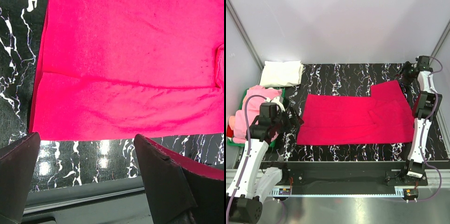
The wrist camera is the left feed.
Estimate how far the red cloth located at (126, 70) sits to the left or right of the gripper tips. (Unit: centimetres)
The TCP must translate sideways to align with the red cloth located at (126, 70), by 6.8 centimetres right.
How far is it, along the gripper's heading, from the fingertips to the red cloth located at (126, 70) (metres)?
Ignoring sideways offset, the red cloth located at (126, 70) is ahead of the fingertips along the gripper's pointing direction by 0.193 metres.
